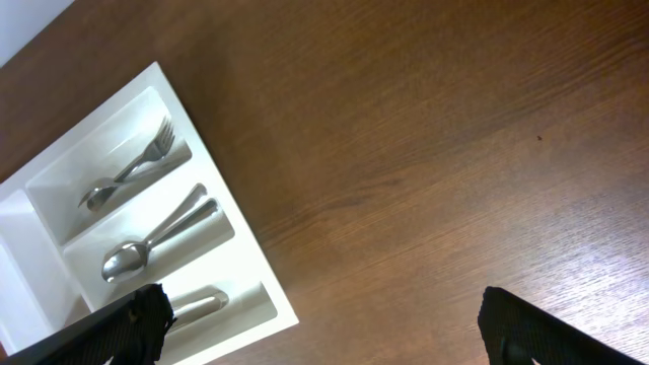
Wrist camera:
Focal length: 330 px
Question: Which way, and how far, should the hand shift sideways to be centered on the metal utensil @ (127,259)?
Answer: Left 26.4 cm.

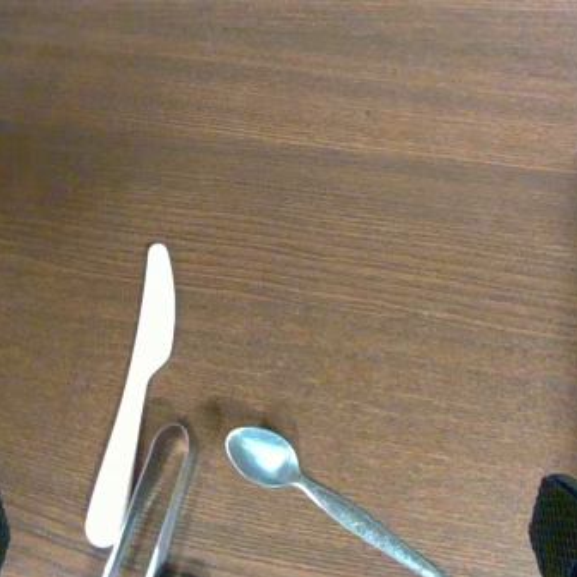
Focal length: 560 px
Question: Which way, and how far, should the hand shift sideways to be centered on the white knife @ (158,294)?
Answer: Left 7.1 cm.

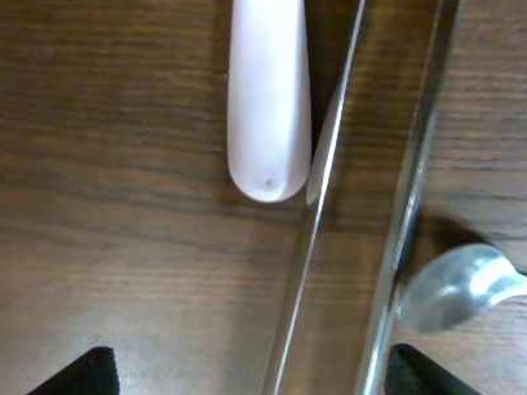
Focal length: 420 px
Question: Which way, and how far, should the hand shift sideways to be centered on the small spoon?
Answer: Right 5.6 cm.

